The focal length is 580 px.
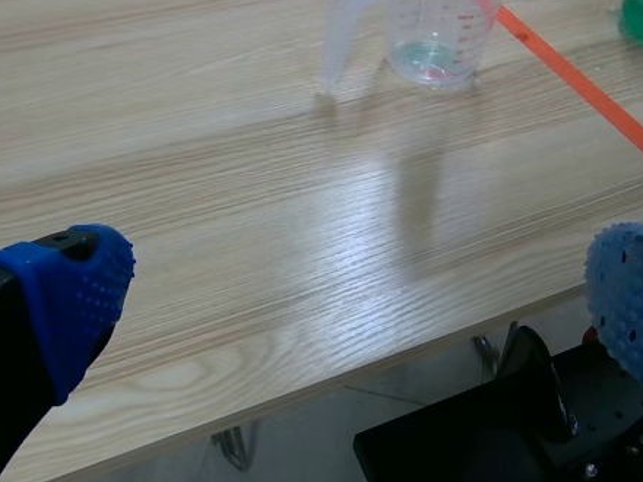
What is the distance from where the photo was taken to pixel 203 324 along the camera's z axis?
312mm

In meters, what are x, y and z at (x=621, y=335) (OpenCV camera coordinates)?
(0.053, 0.017, 0.102)

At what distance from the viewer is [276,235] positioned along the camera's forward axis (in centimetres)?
35.0

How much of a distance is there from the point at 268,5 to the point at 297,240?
0.274m

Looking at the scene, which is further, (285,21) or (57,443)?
(285,21)

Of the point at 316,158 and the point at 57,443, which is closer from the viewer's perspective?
the point at 57,443

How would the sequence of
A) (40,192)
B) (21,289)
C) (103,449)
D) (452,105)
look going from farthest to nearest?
(452,105) → (40,192) → (103,449) → (21,289)

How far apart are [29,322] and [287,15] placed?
0.469 metres

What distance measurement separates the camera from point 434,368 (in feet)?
3.554

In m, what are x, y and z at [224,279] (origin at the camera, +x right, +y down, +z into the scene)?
(-0.056, 0.022, 0.330)

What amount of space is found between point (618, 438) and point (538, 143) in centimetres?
26.6

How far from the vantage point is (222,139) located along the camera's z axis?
1.319ft

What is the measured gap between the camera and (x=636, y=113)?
16.90 inches

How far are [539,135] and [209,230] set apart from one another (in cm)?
24.3

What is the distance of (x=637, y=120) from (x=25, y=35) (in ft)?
1.627

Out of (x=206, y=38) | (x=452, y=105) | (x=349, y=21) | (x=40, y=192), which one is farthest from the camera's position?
(x=206, y=38)

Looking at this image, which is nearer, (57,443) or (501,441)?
(57,443)

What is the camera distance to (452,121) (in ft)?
1.374

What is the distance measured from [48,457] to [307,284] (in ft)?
0.508

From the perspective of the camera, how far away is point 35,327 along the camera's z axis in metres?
0.089

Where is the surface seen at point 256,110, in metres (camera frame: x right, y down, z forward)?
(-0.048, -0.097, 0.423)

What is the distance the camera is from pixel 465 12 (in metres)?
0.384

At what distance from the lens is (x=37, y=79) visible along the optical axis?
440 millimetres
